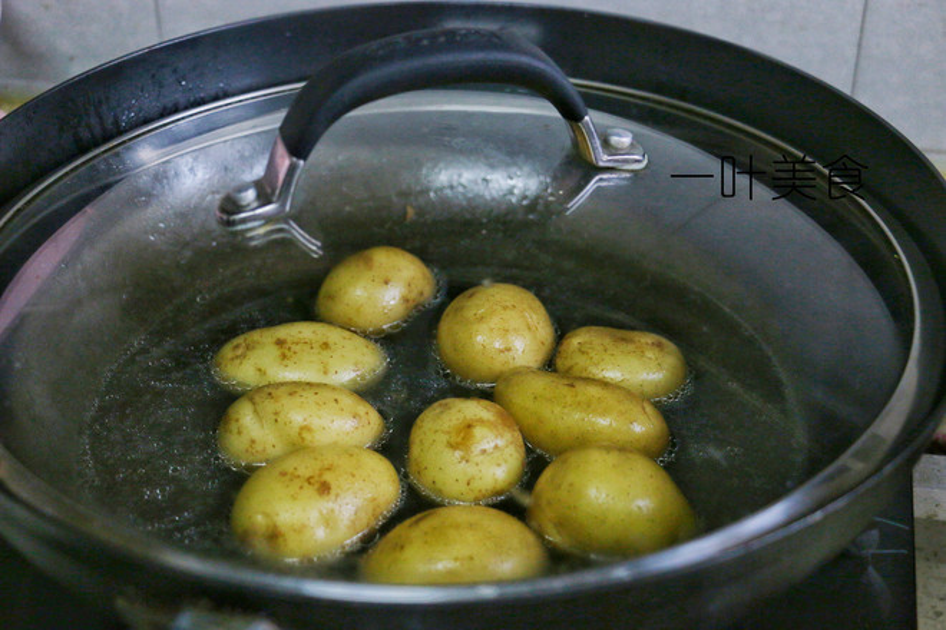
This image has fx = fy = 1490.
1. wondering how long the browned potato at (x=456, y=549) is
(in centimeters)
Approximately 5.6 cm
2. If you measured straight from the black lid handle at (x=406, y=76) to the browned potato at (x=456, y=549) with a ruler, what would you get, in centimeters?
Approximately 18.1 cm
